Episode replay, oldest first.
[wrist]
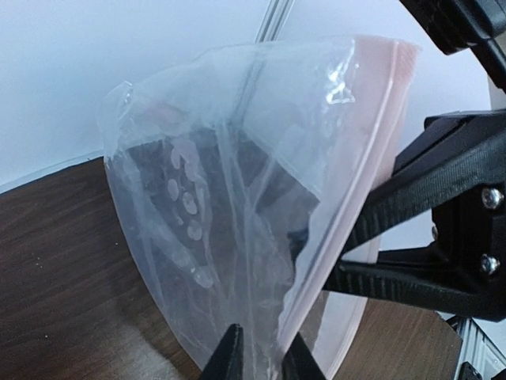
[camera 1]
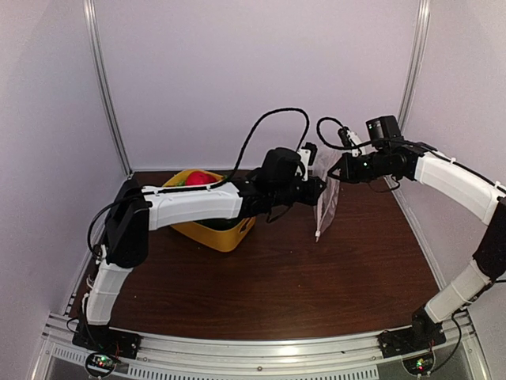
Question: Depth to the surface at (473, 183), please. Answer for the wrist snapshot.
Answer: 54 mm

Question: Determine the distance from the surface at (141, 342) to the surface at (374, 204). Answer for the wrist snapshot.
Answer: 279 mm

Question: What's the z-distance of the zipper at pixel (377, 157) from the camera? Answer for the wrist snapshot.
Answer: 67 mm

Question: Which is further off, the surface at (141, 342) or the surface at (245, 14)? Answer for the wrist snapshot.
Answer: the surface at (245, 14)

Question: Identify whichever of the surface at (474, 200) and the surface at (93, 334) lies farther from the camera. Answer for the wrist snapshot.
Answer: the surface at (93, 334)

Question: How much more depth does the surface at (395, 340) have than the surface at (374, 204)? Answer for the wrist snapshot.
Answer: 274 mm

